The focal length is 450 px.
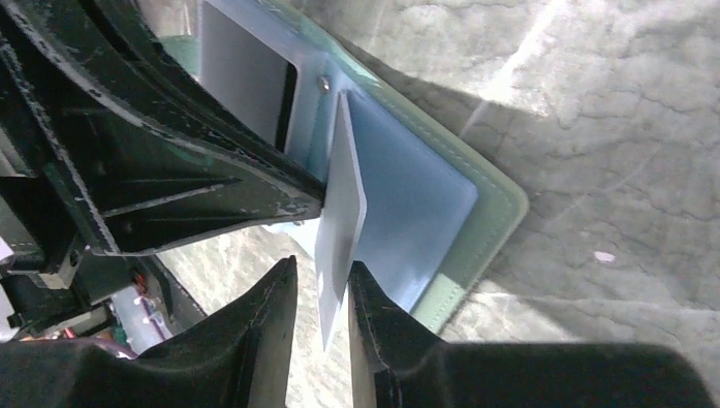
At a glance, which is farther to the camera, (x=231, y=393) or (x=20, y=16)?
(x=20, y=16)

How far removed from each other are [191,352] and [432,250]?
94mm

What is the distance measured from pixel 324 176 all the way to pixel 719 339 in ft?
0.406

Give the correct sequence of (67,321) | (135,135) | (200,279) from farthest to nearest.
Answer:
(67,321) → (200,279) → (135,135)

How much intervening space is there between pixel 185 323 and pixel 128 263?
112mm

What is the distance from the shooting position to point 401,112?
14.2cm

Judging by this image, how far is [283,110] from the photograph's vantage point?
0.531 ft

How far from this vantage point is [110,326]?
0.986 meters

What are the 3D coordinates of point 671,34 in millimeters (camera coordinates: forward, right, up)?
(88, 59, 32)

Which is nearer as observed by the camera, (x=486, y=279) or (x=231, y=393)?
(x=231, y=393)

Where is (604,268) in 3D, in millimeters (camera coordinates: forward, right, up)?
(115, 61, -16)

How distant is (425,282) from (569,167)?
0.213 ft

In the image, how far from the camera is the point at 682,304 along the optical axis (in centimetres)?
10.5

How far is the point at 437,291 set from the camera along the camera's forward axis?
6.35 inches

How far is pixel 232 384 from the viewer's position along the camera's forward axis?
2.53 inches

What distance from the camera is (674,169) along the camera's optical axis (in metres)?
0.096

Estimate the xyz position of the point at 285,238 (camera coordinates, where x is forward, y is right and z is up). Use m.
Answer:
(0.234, -0.039, -0.018)

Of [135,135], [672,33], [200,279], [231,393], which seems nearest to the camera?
[231,393]

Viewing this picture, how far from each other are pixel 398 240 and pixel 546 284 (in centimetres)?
5.0

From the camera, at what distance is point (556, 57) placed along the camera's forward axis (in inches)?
4.12

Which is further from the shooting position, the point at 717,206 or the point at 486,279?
the point at 486,279

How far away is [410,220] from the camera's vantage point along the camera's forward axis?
151mm

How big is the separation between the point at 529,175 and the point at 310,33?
0.090 meters
